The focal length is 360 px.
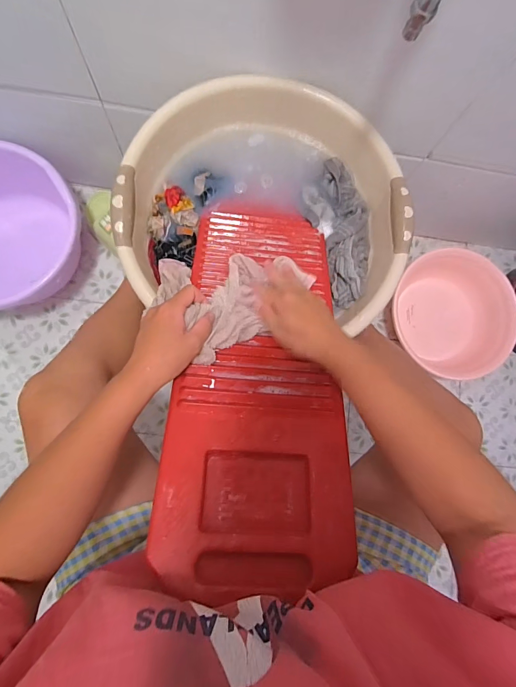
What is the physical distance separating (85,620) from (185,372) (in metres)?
0.229

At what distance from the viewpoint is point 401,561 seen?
491 mm

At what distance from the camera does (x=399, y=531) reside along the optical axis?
19.70 inches

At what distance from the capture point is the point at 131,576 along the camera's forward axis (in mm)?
341

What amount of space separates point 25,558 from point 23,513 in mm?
35

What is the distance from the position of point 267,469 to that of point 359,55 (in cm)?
57.6

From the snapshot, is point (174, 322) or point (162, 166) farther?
point (162, 166)

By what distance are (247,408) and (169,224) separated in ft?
1.067

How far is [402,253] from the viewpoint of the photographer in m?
0.519

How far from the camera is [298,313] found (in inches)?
15.31

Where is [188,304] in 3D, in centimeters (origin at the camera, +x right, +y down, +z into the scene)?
(-7.8, -4.4, 40.3)

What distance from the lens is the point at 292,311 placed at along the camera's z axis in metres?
0.392

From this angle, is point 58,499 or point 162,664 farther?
point 58,499

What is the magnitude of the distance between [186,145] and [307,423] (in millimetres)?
468

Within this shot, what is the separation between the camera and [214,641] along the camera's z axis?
0.250 m

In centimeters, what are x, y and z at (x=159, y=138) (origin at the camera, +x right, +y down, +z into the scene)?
(-14.3, -29.9, 52.3)

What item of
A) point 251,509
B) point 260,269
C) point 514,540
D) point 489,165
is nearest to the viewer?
point 514,540

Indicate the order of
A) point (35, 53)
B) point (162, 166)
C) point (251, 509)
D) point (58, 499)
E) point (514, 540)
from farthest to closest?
point (35, 53) → point (162, 166) → point (251, 509) → point (58, 499) → point (514, 540)

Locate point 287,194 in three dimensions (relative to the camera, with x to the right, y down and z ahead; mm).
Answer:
(49, -245, 590)

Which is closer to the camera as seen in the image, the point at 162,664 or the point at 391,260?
the point at 162,664

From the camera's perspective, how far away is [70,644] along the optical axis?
0.230 metres

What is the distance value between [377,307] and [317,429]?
0.686 ft

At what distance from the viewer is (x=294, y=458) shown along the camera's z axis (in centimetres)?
38.1
